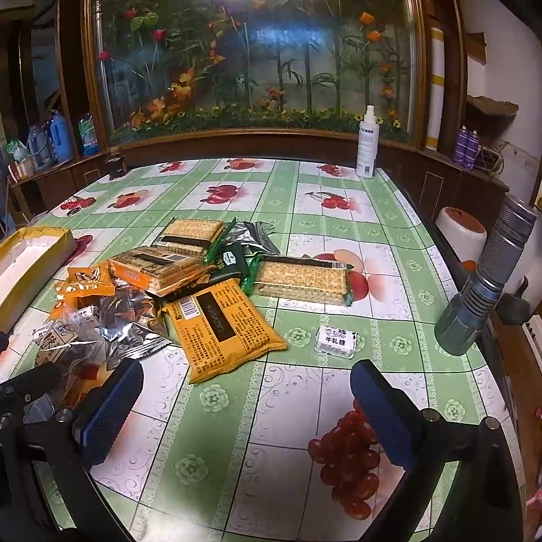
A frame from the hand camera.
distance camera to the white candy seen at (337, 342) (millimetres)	191
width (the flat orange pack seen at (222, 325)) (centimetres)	7
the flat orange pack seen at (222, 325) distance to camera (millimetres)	205
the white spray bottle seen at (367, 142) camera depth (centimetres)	45
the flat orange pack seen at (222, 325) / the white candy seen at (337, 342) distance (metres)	0.09
